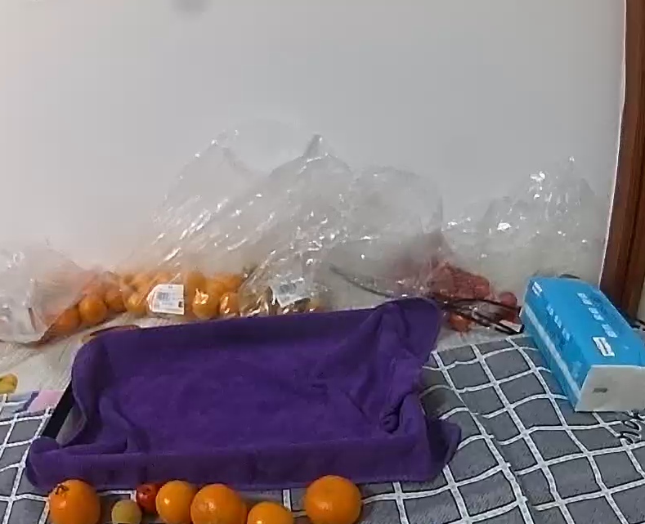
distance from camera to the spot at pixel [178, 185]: 60.2 centimeters
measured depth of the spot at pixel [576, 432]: 37.2 centimeters
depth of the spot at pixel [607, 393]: 38.6 centimeters
